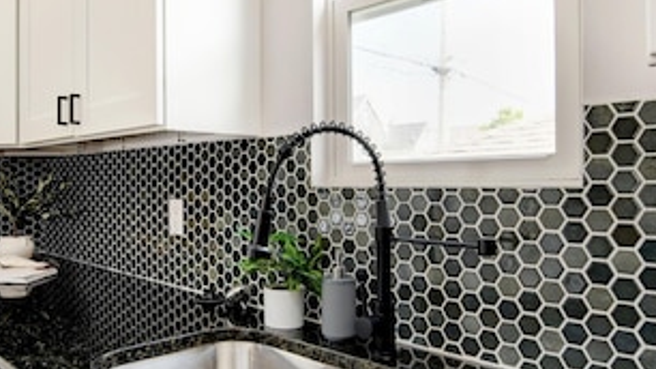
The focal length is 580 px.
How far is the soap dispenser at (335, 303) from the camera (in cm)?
124.4
